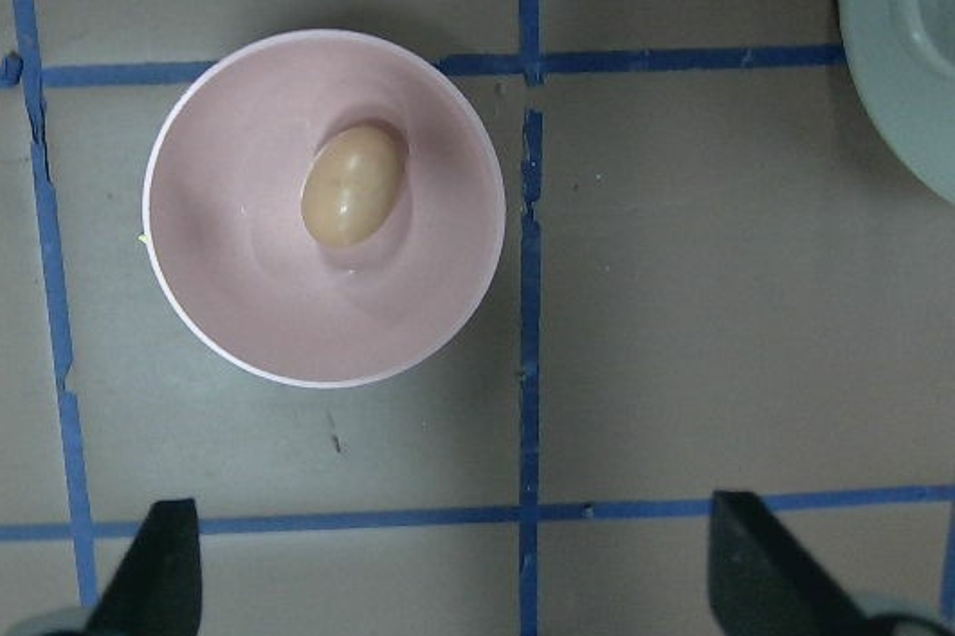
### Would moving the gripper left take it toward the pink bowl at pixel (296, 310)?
yes

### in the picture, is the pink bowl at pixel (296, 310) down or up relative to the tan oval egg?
down

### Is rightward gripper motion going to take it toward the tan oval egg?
no

